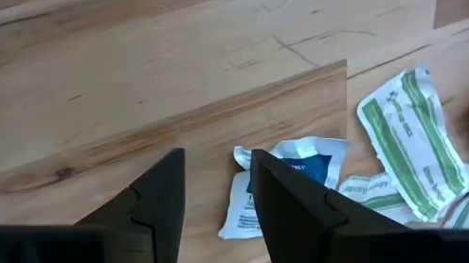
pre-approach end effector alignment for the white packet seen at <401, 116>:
Right 0.075 m and up 0.011 m
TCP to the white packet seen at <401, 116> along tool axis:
0.018 m
